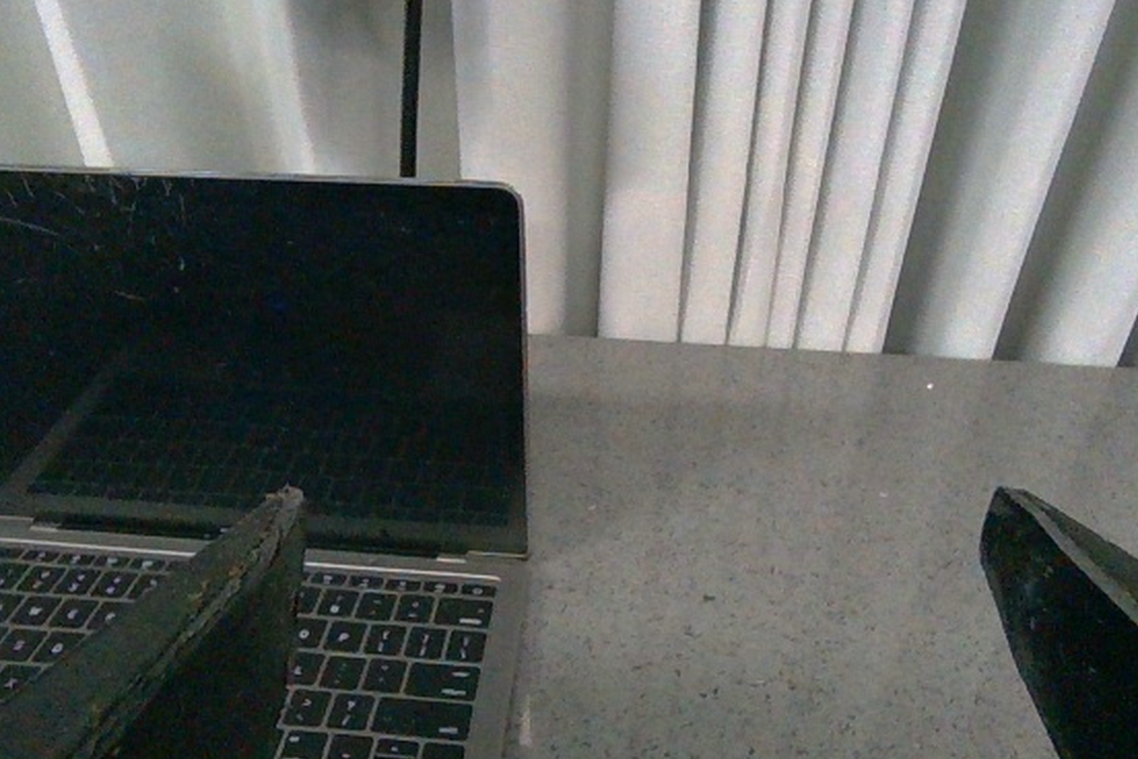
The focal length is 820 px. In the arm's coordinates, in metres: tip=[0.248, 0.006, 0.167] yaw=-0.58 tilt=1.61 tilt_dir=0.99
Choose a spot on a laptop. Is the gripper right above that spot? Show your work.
Laptop: at (217, 361)
Going straight down, the gripper lands: below the image
Error right in the image: about -0.163 m
Error up in the image: about 0.232 m
Image right, in the arm's axes = (cos(yaw), sin(yaw)) = (cos(-0.58), sin(-0.58)) = (0.836, -0.548)
Image up, in the arm's axes = (-sin(yaw), cos(yaw)) = (0.548, 0.836)
Move = error right * image right + error up * image up = -0.163 * (0.836, -0.548) + 0.232 * (0.548, 0.836) = (-0.009, 0.283) m
New position = tip + move = (0.248, 0.006) + (-0.009, 0.283) = (0.239, 0.289) m
Length of the move = sqrt((-0.009)^2 + 0.283^2) = 0.283 m
Lined up (within 0.02 m)? 0.283 >= 0.02, so no
